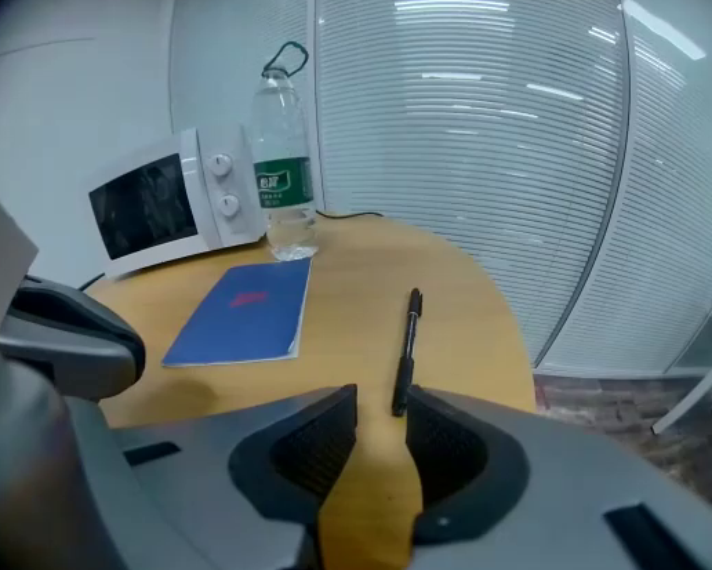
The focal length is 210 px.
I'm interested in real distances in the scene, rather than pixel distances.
The spot at pixel <422, 204> lies at a distance from the spot at pixel <276, 148> of about 541 millimetres.
The spot at pixel <262, 104> lies at a distance from the spot at pixel <549, 378> of about 1565 millimetres.
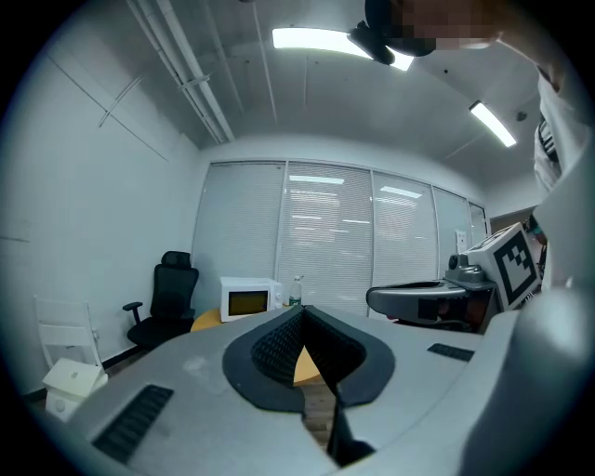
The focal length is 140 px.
The spot at pixel <334, 169> lies at a distance from the spot at pixel <322, 313> of about 1826 millimetres.
The spot at pixel <190, 138> lies at a distance from the spot at pixel <351, 179> of about 2239 millimetres.
